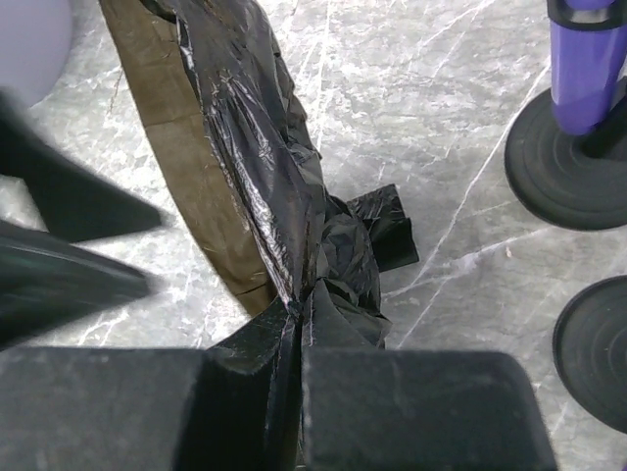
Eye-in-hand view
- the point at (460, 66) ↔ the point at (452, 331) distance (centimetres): 22
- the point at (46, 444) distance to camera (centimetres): 3
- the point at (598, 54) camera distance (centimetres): 16
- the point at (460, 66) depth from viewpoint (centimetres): 33
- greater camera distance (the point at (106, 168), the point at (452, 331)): point at (106, 168)
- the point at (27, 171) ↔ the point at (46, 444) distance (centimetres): 25
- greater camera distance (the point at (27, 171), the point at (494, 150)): point at (494, 150)
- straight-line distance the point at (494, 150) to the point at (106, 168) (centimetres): 44
